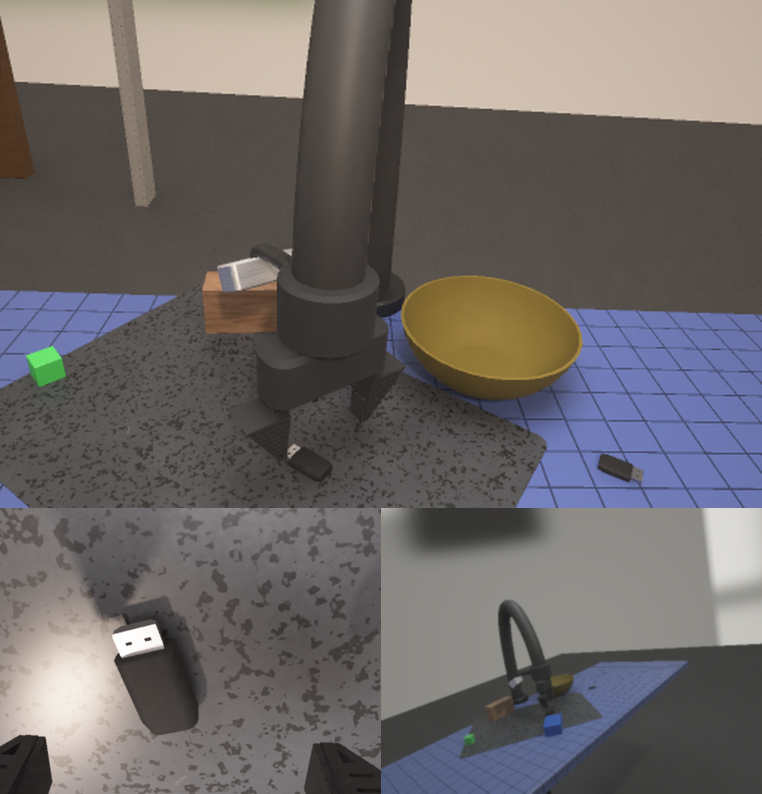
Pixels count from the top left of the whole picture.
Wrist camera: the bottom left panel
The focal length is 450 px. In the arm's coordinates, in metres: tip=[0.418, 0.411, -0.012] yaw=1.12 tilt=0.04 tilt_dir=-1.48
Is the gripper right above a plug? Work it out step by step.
Plug: pixel (155, 678)
Where the gripper would land: (183, 700)
Gap right in the picture ≈ -0.008 m
Gap up in the picture ≈ 0.008 m
Picture right, in the arm's axes = (cos(yaw), sin(yaw)) = (cos(1.12), sin(1.12)) = (0.436, 0.900)
Picture up, in the arm's axes = (-sin(yaw), cos(yaw)) = (-0.900, 0.436)
Move = gap right * picture right + gap up * picture up = -0.008 * (0.436, 0.900) + 0.008 * (-0.900, 0.436) = (-0.011, -0.004) m
Target = tip + move = (0.418, 0.411) + (-0.011, -0.004) = (0.407, 0.407) m
Length of the move = sqrt((-0.011)^2 + (-0.004)^2) = 0.012 m
Lined up (within 0.02 m)? 0.012 < 0.02, so yes
